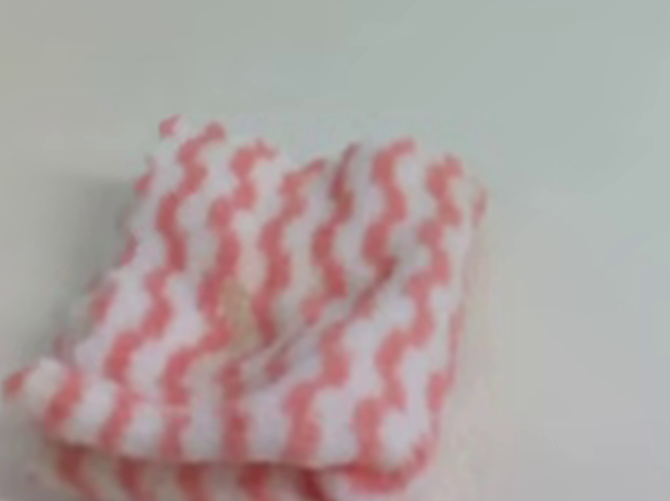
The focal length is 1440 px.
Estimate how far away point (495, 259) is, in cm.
39.3
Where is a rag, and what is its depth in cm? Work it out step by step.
Pixel: (260, 338)
Opposite edges: (92, 283), (455, 378)
Apparent size = √((455 - 92)² + (378 - 283)²) = 375 px
Actual size ≈ 9.2 cm
Depth = focal length × actual size / apparent size = 1440 × 9.2 / 375 = 35.3 cm
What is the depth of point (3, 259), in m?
0.396
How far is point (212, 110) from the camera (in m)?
0.453
